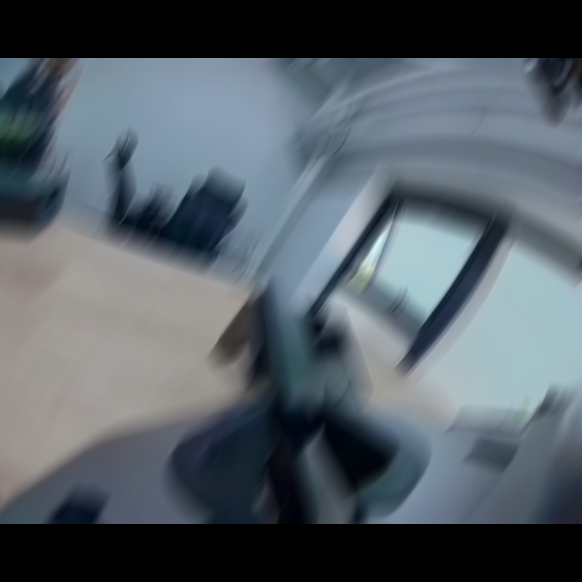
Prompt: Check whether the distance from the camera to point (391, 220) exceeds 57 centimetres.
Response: yes

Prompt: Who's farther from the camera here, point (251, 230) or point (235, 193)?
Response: point (251, 230)

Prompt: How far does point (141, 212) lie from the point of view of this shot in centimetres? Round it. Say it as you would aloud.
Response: ninety-two centimetres

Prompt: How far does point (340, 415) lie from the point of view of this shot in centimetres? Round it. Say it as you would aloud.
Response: seven centimetres

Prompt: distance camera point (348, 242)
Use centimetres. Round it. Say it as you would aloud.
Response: one hundred forty centimetres

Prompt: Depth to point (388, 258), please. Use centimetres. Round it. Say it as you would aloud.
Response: one hundred forty-five centimetres

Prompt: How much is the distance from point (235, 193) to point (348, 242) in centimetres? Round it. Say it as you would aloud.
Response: one hundred one centimetres

